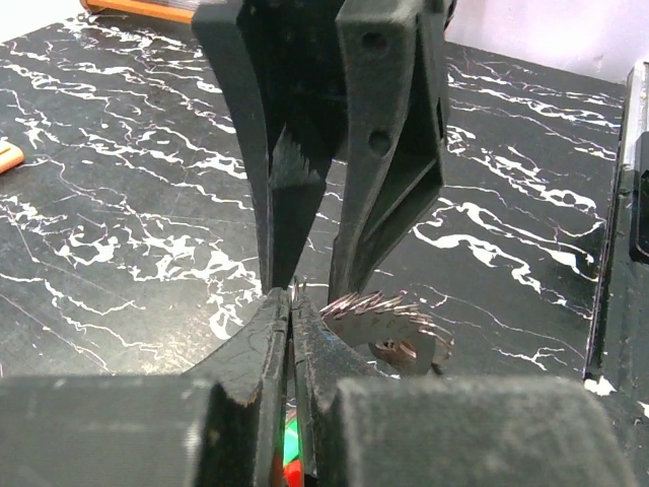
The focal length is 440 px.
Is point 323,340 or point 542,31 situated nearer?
point 323,340

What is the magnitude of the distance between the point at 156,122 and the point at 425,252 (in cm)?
28.9

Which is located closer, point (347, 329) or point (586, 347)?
point (347, 329)

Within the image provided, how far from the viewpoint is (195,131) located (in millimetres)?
420

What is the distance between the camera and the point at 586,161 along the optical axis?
434mm

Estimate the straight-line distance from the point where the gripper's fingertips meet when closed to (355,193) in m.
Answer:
0.045

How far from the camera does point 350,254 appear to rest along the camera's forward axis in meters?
0.170

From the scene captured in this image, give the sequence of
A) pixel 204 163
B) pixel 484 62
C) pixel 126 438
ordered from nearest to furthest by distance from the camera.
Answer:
pixel 126 438 < pixel 204 163 < pixel 484 62

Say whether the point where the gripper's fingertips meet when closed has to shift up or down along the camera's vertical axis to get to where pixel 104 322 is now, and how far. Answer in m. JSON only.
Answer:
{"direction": "down", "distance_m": 0.030}

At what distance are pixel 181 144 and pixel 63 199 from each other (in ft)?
0.376

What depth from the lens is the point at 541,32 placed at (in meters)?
0.616

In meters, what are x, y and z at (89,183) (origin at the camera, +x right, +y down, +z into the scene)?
(-0.198, -0.051, 0.357)

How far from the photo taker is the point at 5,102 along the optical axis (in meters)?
0.432

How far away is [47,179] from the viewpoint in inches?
13.98

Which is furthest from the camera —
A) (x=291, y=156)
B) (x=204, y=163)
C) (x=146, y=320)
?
(x=204, y=163)

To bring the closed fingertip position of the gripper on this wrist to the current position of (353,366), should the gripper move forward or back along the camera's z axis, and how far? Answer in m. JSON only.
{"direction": "back", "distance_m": 0.068}

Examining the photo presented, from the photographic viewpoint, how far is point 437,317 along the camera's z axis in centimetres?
29.3

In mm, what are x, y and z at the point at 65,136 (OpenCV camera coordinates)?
(-246, -101, 399)

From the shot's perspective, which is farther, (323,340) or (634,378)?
(634,378)

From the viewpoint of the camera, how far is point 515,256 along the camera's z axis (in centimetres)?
33.8

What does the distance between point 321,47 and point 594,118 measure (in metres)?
0.456

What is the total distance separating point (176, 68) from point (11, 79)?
18.2cm

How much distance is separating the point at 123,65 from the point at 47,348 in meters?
0.383

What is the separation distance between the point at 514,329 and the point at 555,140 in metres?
0.255

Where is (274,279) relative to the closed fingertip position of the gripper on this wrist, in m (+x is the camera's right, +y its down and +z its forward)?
(-0.011, -0.003, 0.047)

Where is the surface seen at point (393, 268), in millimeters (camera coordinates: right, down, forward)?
(49, 18, 319)

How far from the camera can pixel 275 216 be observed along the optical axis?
7.29 inches
